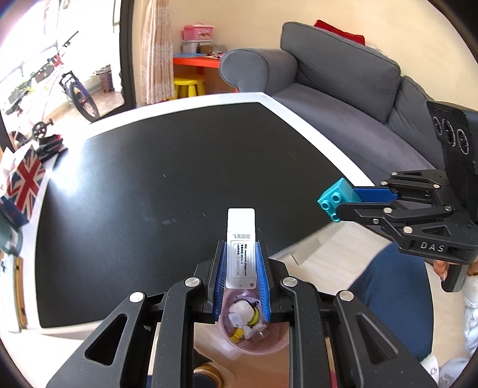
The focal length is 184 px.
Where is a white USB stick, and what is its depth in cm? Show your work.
Position in the image: (242, 239)
Opposite edges: (241, 208), (241, 288)
Apparent size = 288 − 208 = 80 px
True size ≈ 5.6 cm
Distance from the camera = focal length × true size / apparent size = 184 × 5.6 / 80 = 12.9 cm
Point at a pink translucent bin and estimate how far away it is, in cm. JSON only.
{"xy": [254, 336], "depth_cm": 47.9}
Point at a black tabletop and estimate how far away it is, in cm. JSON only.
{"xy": [167, 184], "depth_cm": 27.9}
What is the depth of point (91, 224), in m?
0.212
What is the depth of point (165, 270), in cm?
19.8
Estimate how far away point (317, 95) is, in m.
0.815
